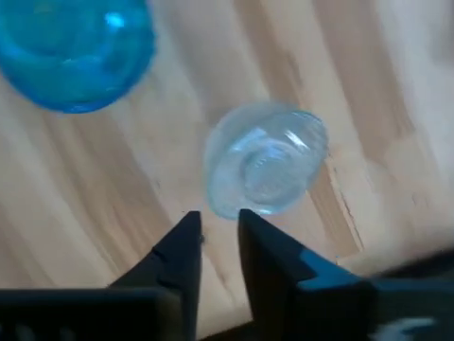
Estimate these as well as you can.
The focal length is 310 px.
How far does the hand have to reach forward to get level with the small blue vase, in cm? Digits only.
2.7
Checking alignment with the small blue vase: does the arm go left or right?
left
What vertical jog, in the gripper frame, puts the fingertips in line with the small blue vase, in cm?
up: 5.9
